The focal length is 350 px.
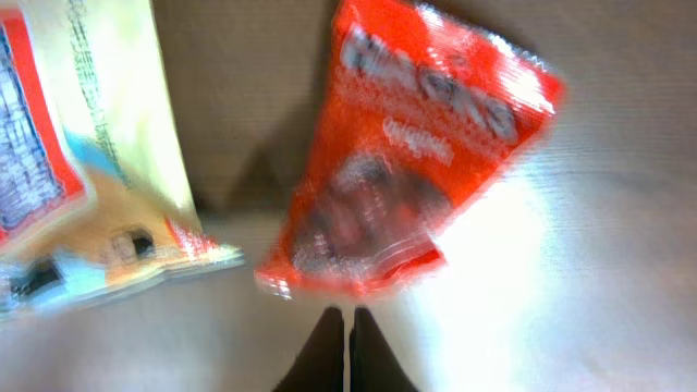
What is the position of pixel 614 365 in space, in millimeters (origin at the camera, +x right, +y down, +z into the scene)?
(244, 155, 317)

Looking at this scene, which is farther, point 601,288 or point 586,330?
point 586,330

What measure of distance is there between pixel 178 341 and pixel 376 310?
15.7 cm

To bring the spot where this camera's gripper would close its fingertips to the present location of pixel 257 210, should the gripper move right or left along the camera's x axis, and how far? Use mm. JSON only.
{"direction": "left", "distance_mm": 54}

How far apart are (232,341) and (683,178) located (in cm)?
33.1

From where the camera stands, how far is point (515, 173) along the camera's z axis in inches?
8.35

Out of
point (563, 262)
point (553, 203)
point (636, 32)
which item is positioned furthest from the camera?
point (563, 262)

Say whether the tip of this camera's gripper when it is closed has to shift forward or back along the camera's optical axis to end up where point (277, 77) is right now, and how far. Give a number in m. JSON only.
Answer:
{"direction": "forward", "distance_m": 0.084}

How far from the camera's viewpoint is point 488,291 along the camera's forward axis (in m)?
0.262

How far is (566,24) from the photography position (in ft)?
0.560

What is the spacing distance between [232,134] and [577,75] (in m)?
0.186

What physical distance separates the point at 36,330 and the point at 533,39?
381 millimetres

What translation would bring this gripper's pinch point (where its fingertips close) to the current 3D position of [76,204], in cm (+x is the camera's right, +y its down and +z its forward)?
(-11.8, -3.1, 6.0)

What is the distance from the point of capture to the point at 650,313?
0.926ft

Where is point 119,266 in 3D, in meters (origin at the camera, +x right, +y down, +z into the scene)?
(-0.105, 0.033, 0.163)

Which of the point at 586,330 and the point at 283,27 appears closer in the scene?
the point at 283,27

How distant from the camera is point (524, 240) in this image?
9.39 inches

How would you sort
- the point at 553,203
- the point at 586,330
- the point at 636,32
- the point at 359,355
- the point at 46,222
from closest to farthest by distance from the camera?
the point at 359,355, the point at 46,222, the point at 636,32, the point at 553,203, the point at 586,330

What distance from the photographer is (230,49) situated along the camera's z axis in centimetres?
17.1

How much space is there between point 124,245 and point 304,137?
0.336ft

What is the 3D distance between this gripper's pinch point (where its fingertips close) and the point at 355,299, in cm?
17.1

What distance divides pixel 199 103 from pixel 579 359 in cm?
36.7

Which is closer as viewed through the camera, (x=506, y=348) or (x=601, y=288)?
(x=601, y=288)

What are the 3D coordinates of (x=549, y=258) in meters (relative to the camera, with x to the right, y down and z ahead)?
(0.144, 0.045, 0.248)

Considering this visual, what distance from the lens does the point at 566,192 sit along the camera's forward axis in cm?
22.1

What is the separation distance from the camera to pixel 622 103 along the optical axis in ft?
0.632

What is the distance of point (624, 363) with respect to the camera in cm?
31.6
